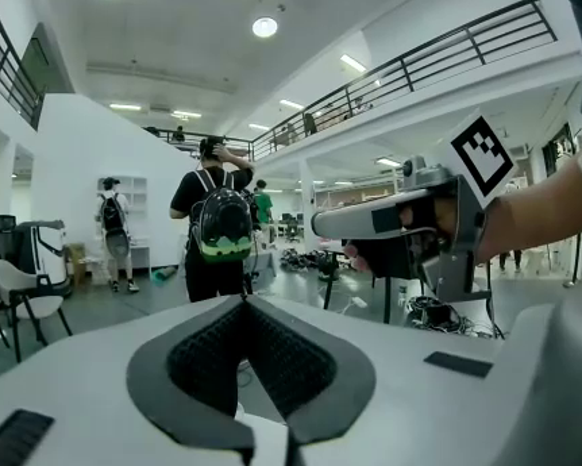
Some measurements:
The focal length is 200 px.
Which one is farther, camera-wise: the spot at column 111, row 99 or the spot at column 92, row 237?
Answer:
spot at column 111, row 99
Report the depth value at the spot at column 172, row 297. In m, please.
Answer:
2.75
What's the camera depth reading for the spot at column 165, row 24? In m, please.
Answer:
3.07
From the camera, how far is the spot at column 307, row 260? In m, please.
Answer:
4.81
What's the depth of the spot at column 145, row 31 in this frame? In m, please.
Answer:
3.02
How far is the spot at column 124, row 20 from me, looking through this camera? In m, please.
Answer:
2.38
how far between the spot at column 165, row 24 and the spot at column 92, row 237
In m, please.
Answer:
5.85
